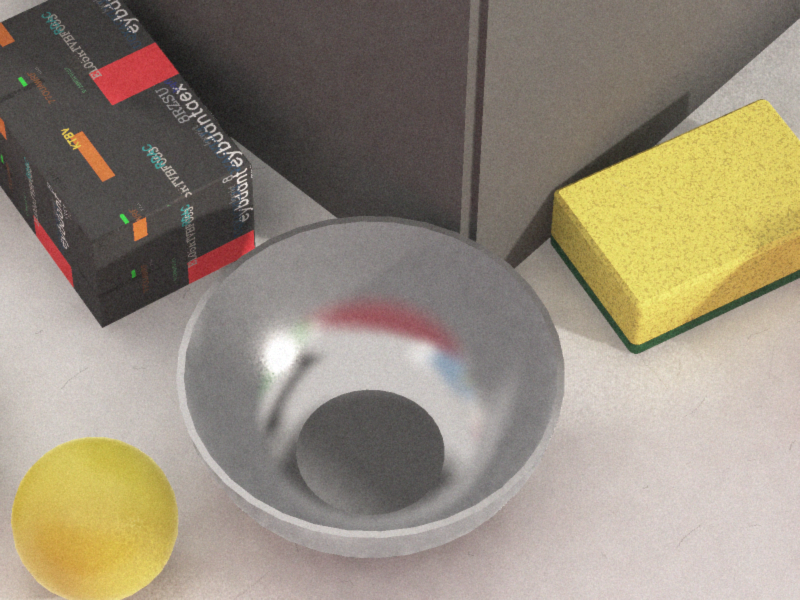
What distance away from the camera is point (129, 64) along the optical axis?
1354mm

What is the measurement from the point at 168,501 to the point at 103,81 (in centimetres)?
20.6

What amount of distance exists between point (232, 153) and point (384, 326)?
98 mm

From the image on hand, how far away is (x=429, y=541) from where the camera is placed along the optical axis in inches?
48.39

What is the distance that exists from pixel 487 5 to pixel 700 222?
7.43 inches

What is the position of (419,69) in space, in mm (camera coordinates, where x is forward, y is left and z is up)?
(1251, -8, 92)

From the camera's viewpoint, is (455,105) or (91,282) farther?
(91,282)

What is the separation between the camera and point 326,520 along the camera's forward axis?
4.225 feet

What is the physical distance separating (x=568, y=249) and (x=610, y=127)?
56mm

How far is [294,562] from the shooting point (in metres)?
1.283

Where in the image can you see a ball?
[94, 519]

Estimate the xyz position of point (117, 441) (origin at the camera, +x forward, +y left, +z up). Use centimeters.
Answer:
(125.1, 11.3, -5.6)

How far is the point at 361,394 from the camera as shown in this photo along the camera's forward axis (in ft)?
4.351

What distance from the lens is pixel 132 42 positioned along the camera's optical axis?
1361 millimetres

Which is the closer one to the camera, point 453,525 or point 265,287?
point 453,525

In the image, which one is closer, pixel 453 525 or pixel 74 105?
pixel 453 525

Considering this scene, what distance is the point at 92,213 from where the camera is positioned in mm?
1307

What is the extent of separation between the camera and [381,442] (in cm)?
131.2
